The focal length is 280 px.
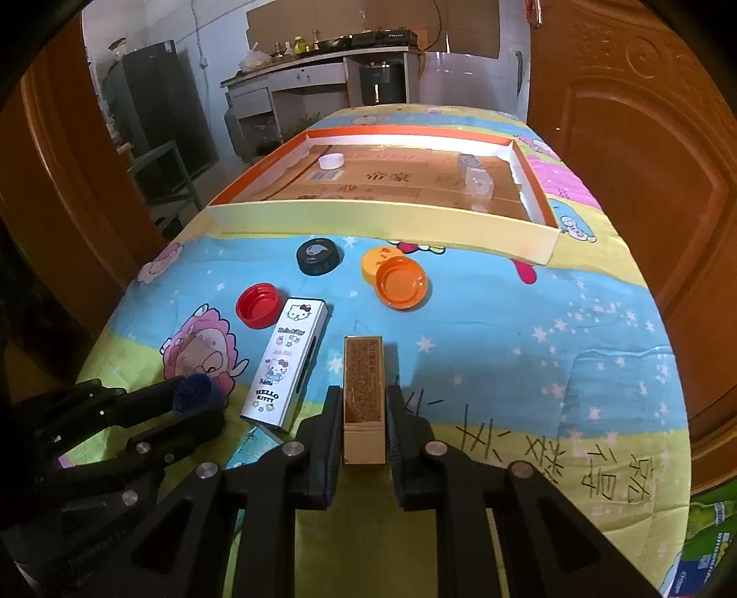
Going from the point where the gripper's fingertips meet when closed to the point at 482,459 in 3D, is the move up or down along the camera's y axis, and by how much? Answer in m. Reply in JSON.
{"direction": "down", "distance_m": 0.027}

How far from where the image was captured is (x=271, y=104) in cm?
130.5

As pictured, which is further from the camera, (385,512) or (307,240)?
(307,240)

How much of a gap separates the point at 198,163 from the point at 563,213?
300.6 centimetres

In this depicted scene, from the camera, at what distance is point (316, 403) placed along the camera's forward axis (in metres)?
0.138

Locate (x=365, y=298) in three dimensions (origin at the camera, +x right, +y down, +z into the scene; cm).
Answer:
(0.0, -1.5, 17.7)

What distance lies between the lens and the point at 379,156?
31.8cm

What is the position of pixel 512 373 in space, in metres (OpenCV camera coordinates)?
(0.078, 0.028, 0.135)

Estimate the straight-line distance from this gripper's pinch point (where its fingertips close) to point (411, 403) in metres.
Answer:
0.022

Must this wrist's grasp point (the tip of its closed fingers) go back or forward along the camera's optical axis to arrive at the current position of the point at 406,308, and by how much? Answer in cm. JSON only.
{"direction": "forward", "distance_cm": 3.8}

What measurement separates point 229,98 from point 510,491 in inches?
90.03

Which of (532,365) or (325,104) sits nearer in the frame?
(532,365)

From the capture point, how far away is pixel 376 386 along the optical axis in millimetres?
119

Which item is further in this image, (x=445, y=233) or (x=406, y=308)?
(x=445, y=233)

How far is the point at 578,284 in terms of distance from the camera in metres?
0.165

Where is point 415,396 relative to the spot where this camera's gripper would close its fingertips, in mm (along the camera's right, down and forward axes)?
(23, 0, 6)

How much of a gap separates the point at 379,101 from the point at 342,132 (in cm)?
135.8

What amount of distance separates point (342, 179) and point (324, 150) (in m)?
0.129

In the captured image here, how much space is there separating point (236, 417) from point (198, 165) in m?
2.977

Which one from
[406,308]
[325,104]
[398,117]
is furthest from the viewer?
[325,104]

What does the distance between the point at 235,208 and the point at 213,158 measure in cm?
293.2

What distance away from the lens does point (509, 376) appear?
0.441ft

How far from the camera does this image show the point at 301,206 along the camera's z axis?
201mm

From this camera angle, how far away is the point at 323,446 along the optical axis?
0.083 metres

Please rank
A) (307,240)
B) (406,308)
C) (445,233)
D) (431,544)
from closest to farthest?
(431,544) < (406,308) < (445,233) < (307,240)

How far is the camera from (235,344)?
16.6cm

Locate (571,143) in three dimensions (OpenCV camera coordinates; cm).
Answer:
(49.9, -43.5, 44.5)
